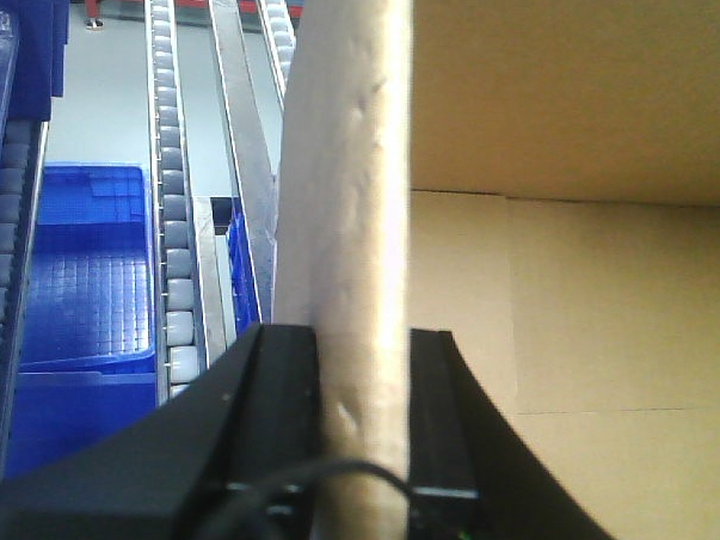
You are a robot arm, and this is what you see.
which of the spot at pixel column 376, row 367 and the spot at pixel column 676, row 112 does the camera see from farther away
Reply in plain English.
Between the spot at pixel column 676, row 112 and the spot at pixel column 376, row 367, the one that lies farther from the camera is the spot at pixel column 676, row 112.

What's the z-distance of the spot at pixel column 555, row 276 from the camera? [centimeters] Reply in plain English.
The z-distance from the camera to the spot at pixel column 555, row 276 is 36.4 cm.

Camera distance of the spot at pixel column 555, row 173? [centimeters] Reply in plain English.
The camera sees the spot at pixel column 555, row 173 at a depth of 33.1 cm.

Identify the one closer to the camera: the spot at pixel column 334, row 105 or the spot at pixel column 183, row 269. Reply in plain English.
Comparing the spot at pixel column 334, row 105 with the spot at pixel column 183, row 269, the nearer to the camera is the spot at pixel column 334, row 105.

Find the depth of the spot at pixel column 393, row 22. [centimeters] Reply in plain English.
The depth of the spot at pixel column 393, row 22 is 9.7 cm.

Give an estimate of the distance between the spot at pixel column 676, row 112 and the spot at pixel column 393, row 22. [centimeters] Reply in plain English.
Measured in 3D, the distance from the spot at pixel column 676, row 112 to the spot at pixel column 393, row 22 is 22.1 cm.

